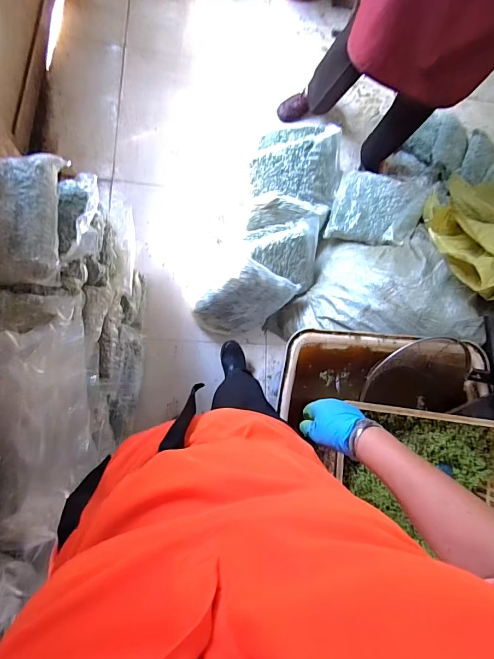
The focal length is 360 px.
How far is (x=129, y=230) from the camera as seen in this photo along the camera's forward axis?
1032 millimetres

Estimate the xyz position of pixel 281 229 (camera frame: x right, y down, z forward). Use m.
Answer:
(0.117, -0.337, 1.211)

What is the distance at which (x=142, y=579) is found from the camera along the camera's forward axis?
196 millimetres

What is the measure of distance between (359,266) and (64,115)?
1.250 m

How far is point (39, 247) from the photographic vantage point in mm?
634

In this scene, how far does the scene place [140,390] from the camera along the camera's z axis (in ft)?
3.810

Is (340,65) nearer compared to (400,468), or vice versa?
(400,468)

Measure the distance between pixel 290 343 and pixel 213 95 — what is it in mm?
1225

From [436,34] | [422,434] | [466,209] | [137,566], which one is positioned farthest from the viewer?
[466,209]

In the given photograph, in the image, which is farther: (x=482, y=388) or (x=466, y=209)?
(x=466, y=209)

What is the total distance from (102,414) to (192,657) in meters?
0.749

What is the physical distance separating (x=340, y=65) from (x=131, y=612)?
1492 mm

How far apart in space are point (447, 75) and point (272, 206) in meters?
0.584

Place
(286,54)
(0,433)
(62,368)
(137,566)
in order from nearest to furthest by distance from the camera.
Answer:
(137,566)
(0,433)
(62,368)
(286,54)

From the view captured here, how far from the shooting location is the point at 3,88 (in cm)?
114.4

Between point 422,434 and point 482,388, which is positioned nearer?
point 422,434

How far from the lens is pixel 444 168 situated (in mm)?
1461

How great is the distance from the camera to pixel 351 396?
37.61 inches

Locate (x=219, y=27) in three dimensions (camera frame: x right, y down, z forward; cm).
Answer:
(-12.2, -133.5, 159.0)

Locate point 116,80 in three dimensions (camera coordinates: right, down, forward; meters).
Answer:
(-0.534, -1.023, 1.478)

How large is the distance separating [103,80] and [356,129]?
1079 mm

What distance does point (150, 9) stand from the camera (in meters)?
1.545

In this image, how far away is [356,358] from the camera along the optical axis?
3.149 ft
